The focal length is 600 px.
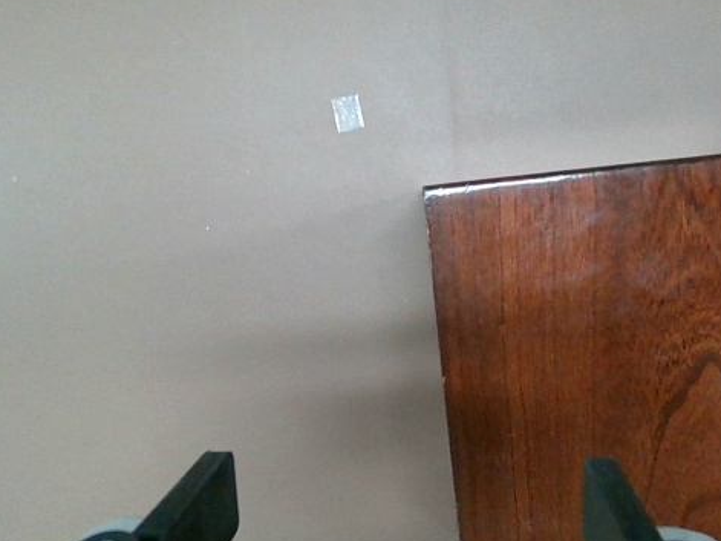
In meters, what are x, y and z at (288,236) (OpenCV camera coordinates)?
(-0.065, -0.031, 0.553)

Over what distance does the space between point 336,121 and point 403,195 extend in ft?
0.291

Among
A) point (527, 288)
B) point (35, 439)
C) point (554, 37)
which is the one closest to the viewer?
point (527, 288)

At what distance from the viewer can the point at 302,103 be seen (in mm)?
538

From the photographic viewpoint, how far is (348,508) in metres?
0.577

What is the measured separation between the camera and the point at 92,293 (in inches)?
22.71

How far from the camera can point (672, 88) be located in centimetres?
50.6

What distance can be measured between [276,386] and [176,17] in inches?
13.57

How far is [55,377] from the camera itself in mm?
590

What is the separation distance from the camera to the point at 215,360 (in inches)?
22.57

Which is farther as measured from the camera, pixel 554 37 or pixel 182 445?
pixel 182 445

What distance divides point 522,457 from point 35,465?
1.628 ft

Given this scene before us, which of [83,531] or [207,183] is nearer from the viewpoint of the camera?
[207,183]

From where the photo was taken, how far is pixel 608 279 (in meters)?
0.329

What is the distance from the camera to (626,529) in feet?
0.360

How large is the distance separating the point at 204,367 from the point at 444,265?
322 mm

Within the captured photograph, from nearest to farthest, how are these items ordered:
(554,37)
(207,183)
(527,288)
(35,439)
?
1. (527,288)
2. (554,37)
3. (207,183)
4. (35,439)

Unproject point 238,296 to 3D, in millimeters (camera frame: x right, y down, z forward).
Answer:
(-113, 25, 564)

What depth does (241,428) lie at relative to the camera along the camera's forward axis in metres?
0.578

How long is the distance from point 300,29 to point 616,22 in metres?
0.276

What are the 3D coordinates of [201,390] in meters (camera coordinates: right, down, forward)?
(-0.152, 0.115, 0.578)

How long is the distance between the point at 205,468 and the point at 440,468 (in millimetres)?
457

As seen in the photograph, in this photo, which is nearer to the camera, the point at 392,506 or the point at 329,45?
the point at 329,45
